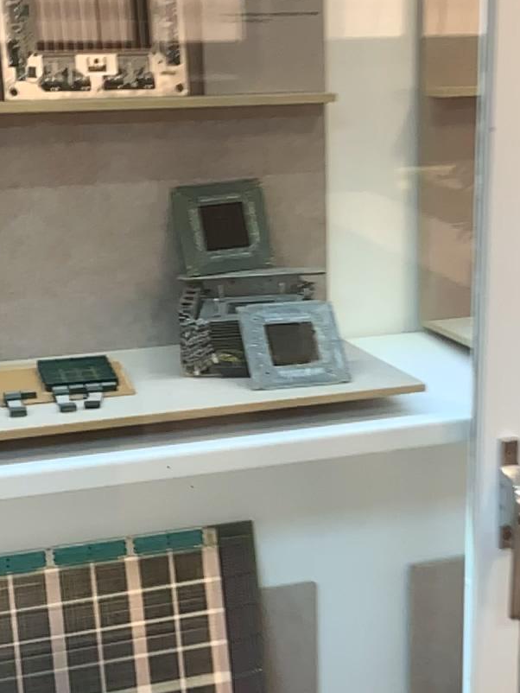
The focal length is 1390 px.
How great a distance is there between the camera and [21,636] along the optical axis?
167 cm

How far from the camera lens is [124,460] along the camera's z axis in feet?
4.43

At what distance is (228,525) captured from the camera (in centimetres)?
175

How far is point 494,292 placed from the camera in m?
1.42

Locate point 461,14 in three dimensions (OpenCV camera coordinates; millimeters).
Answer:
(242, -399, 1660)

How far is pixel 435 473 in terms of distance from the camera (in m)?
1.85

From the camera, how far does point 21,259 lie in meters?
1.57

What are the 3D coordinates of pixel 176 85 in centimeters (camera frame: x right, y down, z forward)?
(-9, -27, 145)

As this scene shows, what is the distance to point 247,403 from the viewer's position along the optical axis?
1.41m

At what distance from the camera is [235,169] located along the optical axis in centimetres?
162

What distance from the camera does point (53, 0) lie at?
4.74 ft
